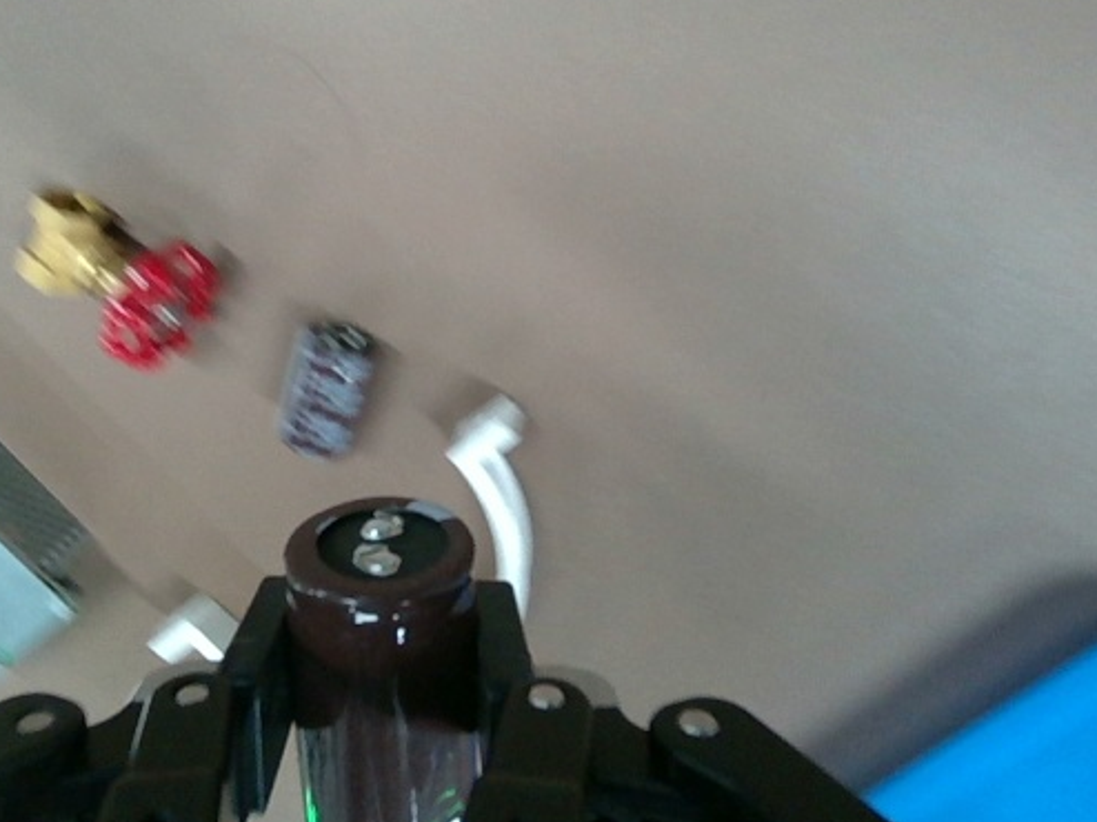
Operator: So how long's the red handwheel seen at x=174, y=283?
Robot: approximately 4.8cm
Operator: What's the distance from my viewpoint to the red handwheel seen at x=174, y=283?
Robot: approximately 30.7cm
